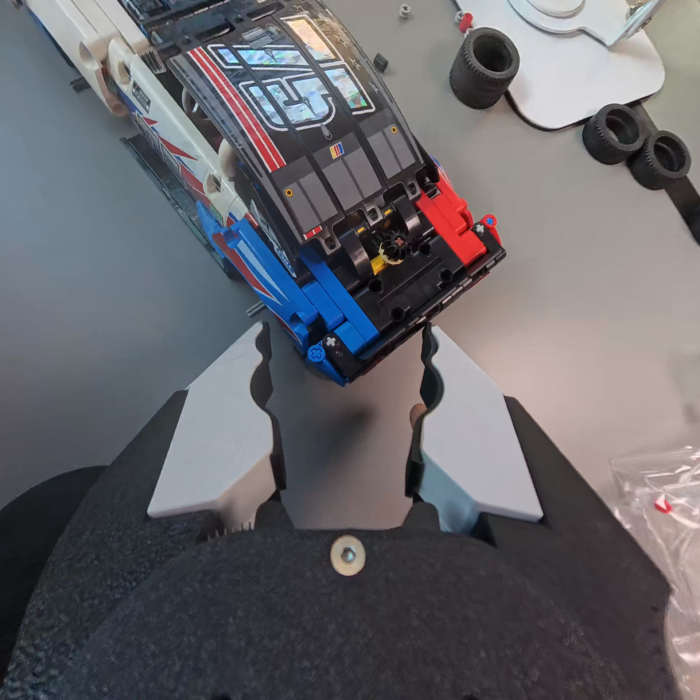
**Question:** Of the point at (255,192) and the point at (82,136), which sits deeper in the scene?
**Answer:** point at (82,136)

**Question:** Tell me how far into the scene the point at (428,185) sits, measured from the camera. Use cm.
**Answer:** 14.6

**Question:** depth of the point at (341,437)
Use cm.
**Answer:** 16.8

**Question:** Give me the range from the camera to the point at (59,318). Use cm.
**Answer:** 15.2

**Question:** From the camera's point of view, which is nearer: the point at (239,135) or the point at (51,77)?
**Answer:** point at (239,135)

**Question:** Checking: how far is the point at (59,318) from the point at (82,136) (cm)?
**Answer:** 10.6

